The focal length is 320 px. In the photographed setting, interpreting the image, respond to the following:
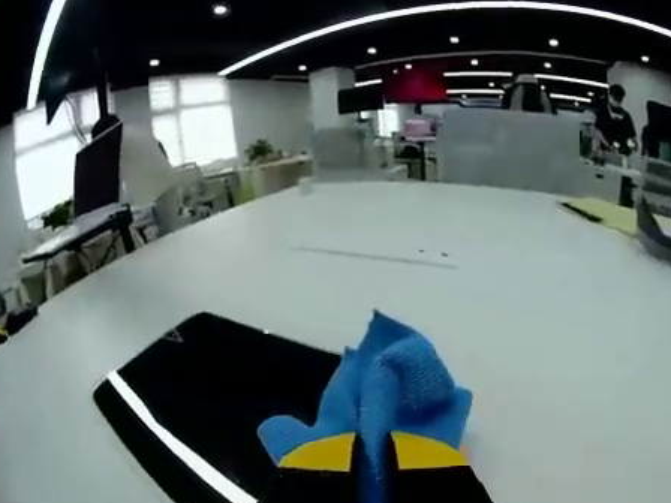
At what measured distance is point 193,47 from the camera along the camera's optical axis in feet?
12.38

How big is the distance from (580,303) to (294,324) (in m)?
0.30

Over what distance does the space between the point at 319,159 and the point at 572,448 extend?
2.04 metres

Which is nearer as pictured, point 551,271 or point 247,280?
point 551,271

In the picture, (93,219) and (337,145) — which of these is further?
(337,145)

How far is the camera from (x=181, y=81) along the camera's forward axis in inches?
176.26

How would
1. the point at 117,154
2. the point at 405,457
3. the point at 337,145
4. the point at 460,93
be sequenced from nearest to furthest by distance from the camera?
the point at 405,457 < the point at 117,154 < the point at 337,145 < the point at 460,93

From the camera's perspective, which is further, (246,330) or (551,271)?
(551,271)

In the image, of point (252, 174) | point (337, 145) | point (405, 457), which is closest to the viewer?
point (405, 457)

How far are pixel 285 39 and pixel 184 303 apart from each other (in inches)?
204.38

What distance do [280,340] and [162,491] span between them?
0.531 ft

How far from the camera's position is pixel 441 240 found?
1.510ft

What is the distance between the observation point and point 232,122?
539.7 centimetres

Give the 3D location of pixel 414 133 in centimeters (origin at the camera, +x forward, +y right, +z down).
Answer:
(287.3, 74.2, -116.8)

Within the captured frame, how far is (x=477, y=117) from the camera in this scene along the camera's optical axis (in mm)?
888

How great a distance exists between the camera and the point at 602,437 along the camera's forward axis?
0.11 metres

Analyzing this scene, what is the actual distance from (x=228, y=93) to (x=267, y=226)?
5809 mm

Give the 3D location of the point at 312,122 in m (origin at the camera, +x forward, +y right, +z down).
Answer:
(6.643, -0.545, -2.914)

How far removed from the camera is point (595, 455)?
0.347ft

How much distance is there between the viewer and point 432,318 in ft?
0.90

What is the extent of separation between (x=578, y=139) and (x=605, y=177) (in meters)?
1.85

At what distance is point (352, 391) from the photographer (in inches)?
5.06

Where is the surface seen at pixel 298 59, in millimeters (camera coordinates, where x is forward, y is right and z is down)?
(5409, -779, -3853)
